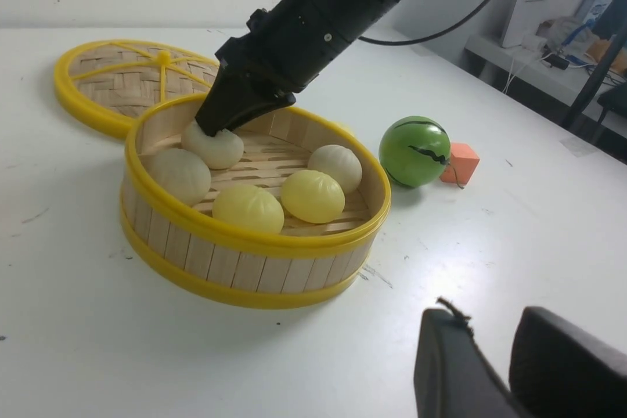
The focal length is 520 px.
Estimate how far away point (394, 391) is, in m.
0.359
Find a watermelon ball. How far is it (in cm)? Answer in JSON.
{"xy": [415, 143], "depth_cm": 54.2}
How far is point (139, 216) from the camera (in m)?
0.386
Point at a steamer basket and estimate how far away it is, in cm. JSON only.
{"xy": [248, 269], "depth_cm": 36.3}
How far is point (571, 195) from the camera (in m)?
0.684
